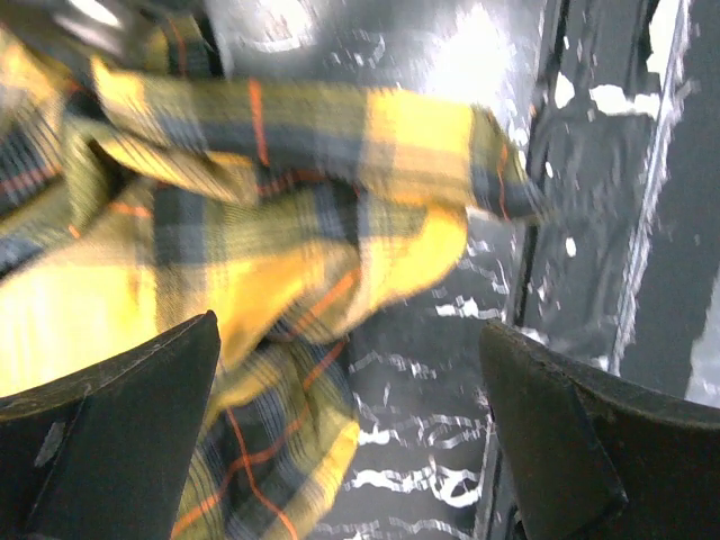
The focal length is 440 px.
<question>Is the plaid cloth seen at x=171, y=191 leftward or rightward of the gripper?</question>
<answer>left</answer>
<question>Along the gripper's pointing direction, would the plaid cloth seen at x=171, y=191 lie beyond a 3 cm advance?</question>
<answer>Yes.</answer>
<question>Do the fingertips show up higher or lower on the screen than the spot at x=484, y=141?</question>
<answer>Lower.</answer>
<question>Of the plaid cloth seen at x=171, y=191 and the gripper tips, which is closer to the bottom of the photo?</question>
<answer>The gripper tips.</answer>
